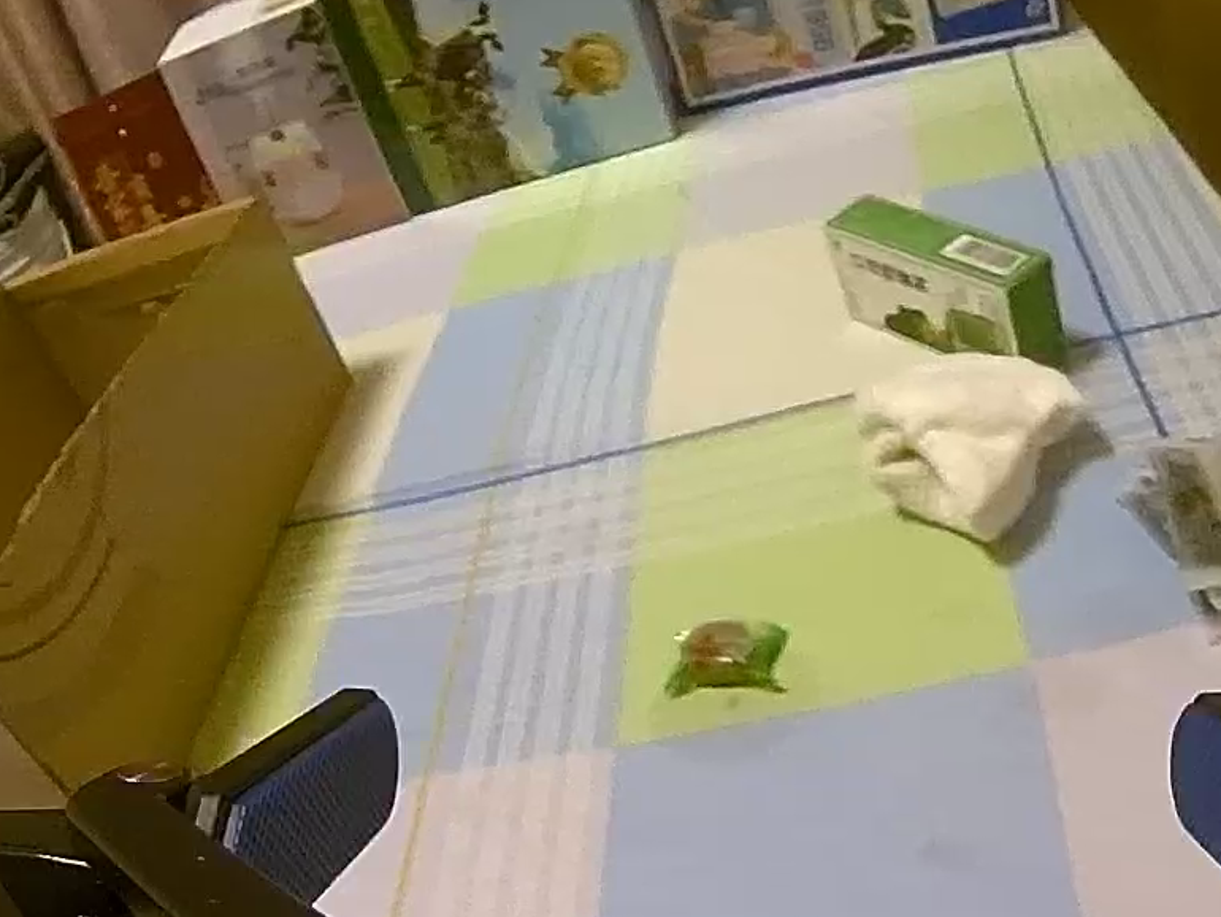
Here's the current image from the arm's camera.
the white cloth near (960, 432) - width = 6.9 centimetres
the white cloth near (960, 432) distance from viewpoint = 43.6 centimetres
